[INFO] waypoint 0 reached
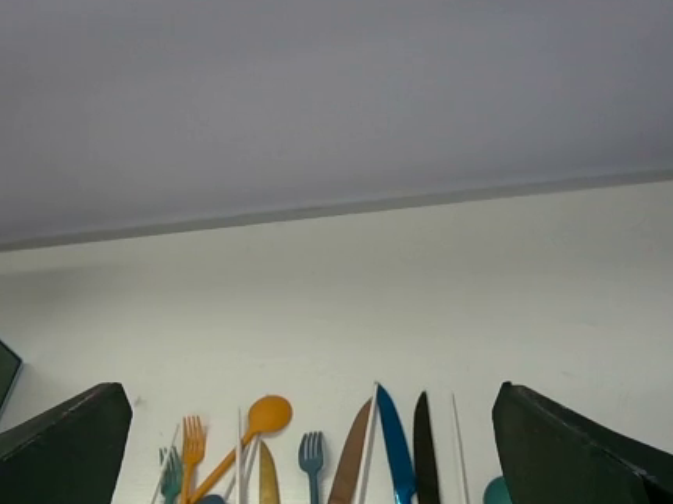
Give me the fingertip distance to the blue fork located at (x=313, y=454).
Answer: 43.4 cm
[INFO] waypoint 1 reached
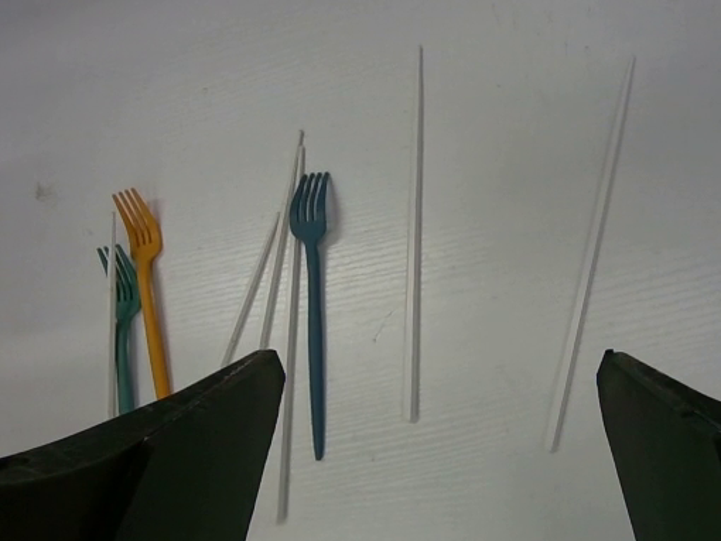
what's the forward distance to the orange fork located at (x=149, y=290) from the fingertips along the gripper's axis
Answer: 15.3 cm
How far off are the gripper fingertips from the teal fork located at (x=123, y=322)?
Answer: 29.9 cm
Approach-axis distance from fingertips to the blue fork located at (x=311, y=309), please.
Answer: 12.9 cm
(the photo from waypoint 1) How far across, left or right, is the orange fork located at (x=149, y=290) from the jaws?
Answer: left: 18.9 cm
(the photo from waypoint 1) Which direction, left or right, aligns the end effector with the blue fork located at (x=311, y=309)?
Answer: left
